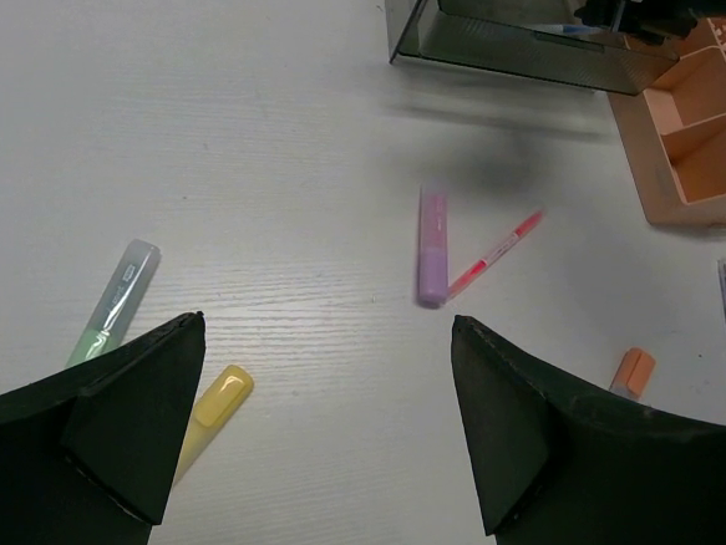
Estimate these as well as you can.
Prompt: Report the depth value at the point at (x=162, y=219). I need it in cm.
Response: around 37.4 cm

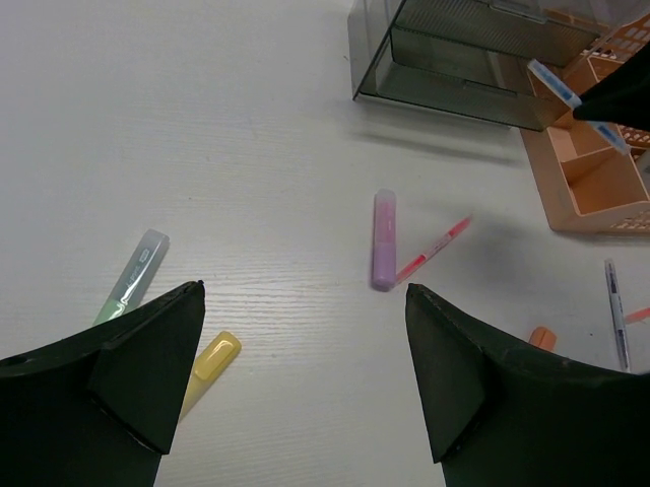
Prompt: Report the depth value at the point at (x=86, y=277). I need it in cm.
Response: around 34.7 cm

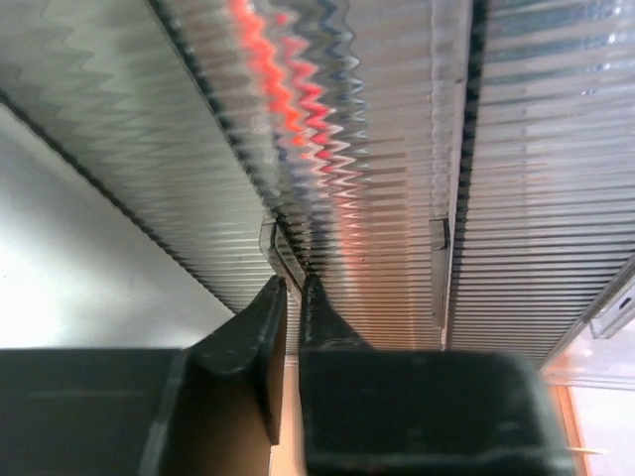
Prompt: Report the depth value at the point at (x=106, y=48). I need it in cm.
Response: around 8.0 cm

